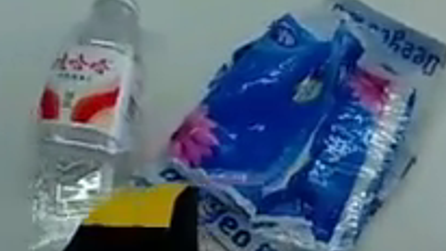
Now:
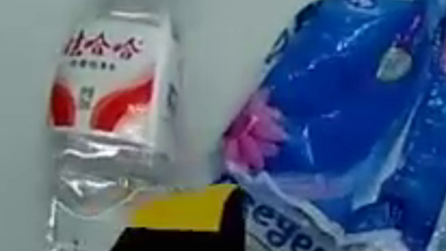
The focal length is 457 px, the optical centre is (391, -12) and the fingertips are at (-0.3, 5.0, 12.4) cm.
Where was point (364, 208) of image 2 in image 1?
[275, 195]
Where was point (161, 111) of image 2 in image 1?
[123, 115]
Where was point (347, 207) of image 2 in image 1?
[260, 191]
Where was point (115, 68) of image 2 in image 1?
[91, 80]
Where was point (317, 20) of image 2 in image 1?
[250, 56]
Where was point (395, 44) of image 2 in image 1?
[310, 75]
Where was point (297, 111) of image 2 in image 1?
[229, 123]
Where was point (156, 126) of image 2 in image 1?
[120, 126]
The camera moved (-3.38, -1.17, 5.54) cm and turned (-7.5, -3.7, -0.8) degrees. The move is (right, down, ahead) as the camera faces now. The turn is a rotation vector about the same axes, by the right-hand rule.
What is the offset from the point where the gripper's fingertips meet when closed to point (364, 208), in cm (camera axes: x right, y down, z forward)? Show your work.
In image 1: (275, 195)
Lens distortion: significant, but it mostly cancels in the depth
With the camera's turn undone = (275, 195) rotated by (7.5, 3.7, 0.8) degrees = (308, 123)
Shift in y = 123 - 208 = -85 px
Pixels from centre = 123 - (-12) = 135 px
Depth = (focal length × move down - pixels from centre × move ahead) / shift = (457 × (-1.17) - 135 × 5.54) / (-85) = (-534.69 - 747.9) / (-85) = -1282.59 / (-85) = 15.1 cm
Right of the camera ≈ -0.9 cm
Down from the camera ≈ 7.9 cm
Offset = (right, down, depth) - fingertips = (-0.9, 7.9, 15.1) - (-0.3, 5.0, 12.4) = (-0.6, 2.9, 2.7) cm
Between the fingers? no
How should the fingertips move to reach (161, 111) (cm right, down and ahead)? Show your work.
In image 1: (123, 115)
Lens distortion: too large to triangulate
Depth by eye ≈ 14.8 cm
Right of the camera ≈ -8.4 cm
Down from the camera ≈ 4.5 cm
Offset = (right, down, depth) - fingertips = (-8.4, 4.5, 14.8) - (-0.3, 5.0, 12.4) = (-8.1, -0.5, 2.4) cm
Between the fingers? no
